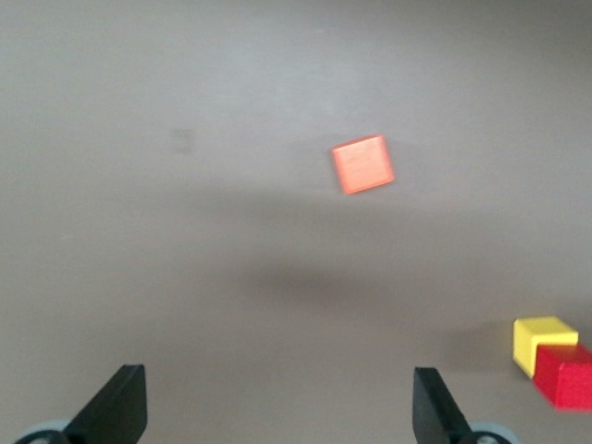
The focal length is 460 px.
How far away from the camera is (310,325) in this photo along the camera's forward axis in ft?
1.757

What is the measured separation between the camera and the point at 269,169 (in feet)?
1.642

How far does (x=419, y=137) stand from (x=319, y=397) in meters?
0.328

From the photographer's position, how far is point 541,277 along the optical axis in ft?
1.687

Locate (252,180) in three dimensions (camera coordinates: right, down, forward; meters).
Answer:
(-0.048, -0.046, 0.504)

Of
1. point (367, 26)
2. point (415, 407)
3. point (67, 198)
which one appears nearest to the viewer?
point (415, 407)

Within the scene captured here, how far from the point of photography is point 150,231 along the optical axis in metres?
0.520

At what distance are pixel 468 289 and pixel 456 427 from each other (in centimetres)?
43.5

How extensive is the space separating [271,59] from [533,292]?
397 mm

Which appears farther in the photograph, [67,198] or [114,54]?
[67,198]

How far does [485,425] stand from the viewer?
55.1 cm

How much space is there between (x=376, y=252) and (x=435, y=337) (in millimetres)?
126

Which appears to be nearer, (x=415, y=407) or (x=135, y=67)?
(x=415, y=407)

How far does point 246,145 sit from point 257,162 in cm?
2.1

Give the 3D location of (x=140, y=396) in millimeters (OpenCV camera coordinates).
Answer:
(-50, 56, 149)

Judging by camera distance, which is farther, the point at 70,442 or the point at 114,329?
the point at 114,329

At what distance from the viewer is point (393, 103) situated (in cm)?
48.1

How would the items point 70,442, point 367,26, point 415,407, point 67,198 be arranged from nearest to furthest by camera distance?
point 70,442, point 415,407, point 367,26, point 67,198

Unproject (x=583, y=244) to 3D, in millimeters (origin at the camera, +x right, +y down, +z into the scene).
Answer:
(327, 25, 505)

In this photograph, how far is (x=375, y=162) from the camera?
45.3 cm

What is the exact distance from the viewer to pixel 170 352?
1.801 ft

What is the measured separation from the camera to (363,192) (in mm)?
502

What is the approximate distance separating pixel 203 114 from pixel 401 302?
12.13 inches
